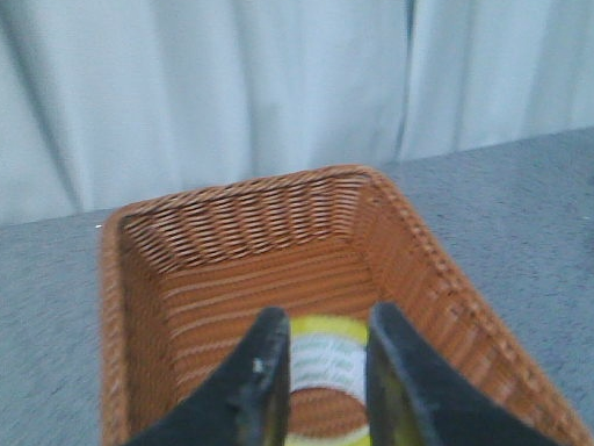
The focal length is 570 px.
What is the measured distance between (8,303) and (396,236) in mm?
314

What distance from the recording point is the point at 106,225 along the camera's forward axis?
0.45 metres

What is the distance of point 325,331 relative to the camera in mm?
353

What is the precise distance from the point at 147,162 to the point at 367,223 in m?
0.23

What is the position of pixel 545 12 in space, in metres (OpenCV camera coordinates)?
(0.259, -0.219, 0.583)

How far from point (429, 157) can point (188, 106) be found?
28.3cm

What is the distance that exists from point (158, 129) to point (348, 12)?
0.21m

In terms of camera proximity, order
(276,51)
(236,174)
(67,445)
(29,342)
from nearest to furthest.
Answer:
(67,445)
(29,342)
(276,51)
(236,174)

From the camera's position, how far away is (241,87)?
21.72 inches

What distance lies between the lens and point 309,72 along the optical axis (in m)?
0.55

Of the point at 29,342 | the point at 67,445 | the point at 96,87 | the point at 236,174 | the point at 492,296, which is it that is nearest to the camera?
the point at 67,445

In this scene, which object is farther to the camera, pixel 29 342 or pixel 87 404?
pixel 29 342

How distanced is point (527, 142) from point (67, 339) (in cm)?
54.4

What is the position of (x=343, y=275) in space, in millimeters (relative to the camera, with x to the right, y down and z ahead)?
(39, 44, 474)

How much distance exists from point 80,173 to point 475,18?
1.358ft

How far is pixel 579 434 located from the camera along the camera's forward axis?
0.960 ft

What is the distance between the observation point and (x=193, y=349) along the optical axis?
41.6cm

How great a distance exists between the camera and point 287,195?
0.50 metres

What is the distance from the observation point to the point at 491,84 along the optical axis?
24.80 inches

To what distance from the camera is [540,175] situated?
621mm

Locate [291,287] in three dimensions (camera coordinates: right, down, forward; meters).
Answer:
(-0.004, 0.052, 0.466)

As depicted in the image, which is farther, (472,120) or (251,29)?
(472,120)
